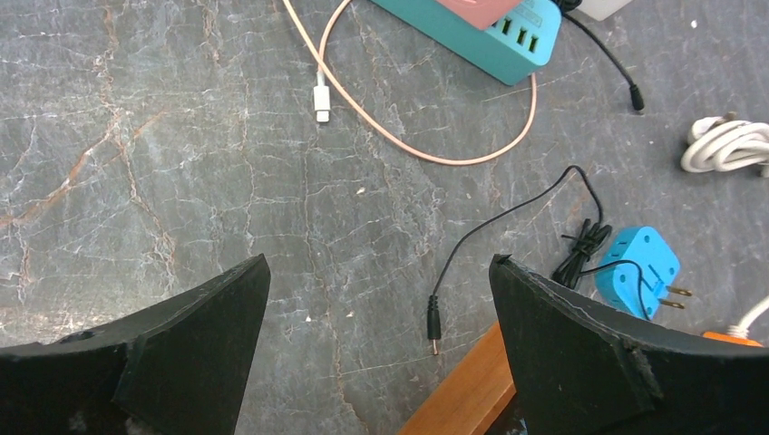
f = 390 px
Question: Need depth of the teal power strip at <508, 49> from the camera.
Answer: Roughly 244mm.

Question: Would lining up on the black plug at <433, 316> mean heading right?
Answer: yes

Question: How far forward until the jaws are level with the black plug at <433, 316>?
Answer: The black plug at <433, 316> is 24mm ahead.

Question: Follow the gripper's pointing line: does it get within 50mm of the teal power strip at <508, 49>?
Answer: no

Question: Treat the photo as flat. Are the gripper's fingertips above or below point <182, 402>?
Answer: The gripper's fingertips appear above point <182, 402> in the photo.

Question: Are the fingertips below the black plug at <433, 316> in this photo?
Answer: No.

